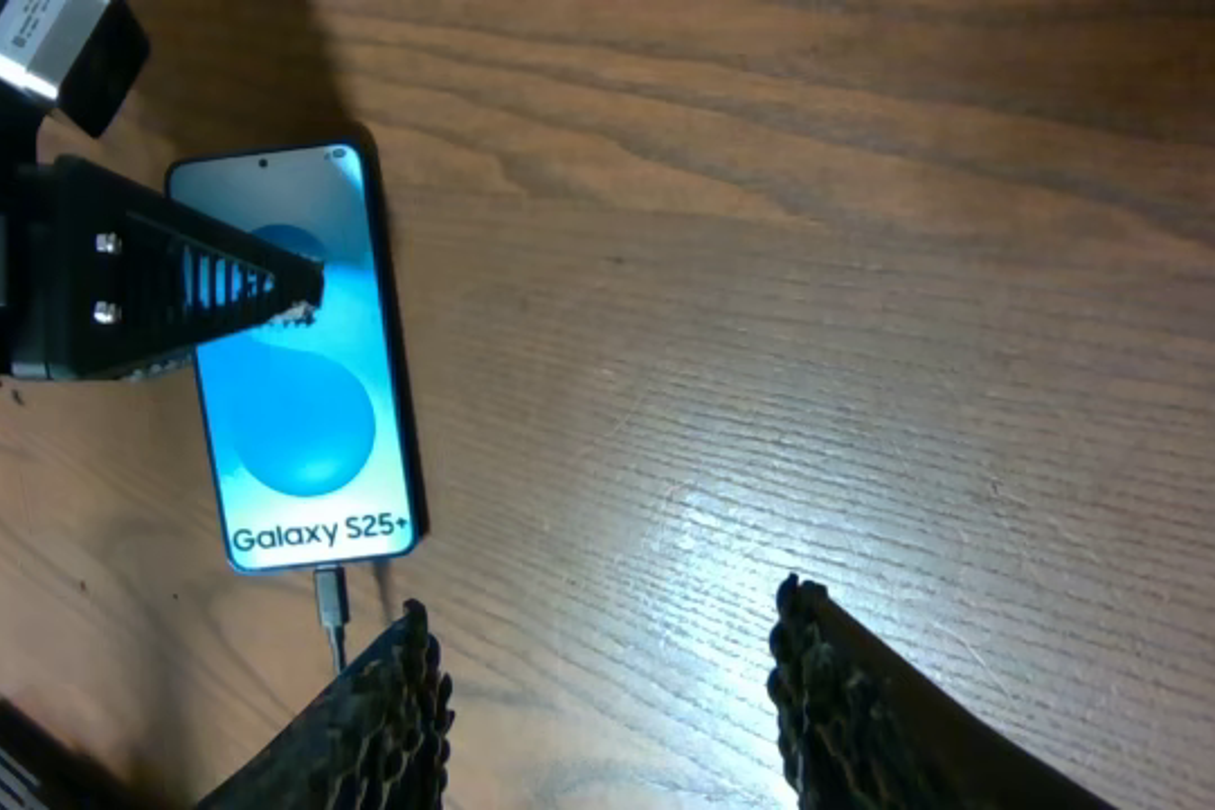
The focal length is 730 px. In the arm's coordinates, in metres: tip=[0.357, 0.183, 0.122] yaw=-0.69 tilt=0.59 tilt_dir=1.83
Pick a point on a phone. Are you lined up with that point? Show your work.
Phone: at (302, 383)
Where the gripper would land: (810, 484)
Error right in the picture ≈ -0.186 m
Error up in the picture ≈ 0.023 m
Picture right, in the arm's axes = (cos(yaw), sin(yaw)) = (cos(-0.69), sin(-0.69)) = (0.771, -0.637)
Picture up, in the arm's axes = (-sin(yaw), cos(yaw)) = (0.637, 0.771)
Move = error right * picture right + error up * picture up = -0.186 * (0.771, -0.637) + 0.023 * (0.637, 0.771) = (-0.129, 0.136) m
Goal = tip + move = (0.357, 0.183) + (-0.129, 0.136) = (0.228, 0.319) m
Length of the move = sqrt((-0.129)^2 + 0.136^2) = 0.187 m
Lined up (within 0.02 m)? 0.187 >= 0.02, so no
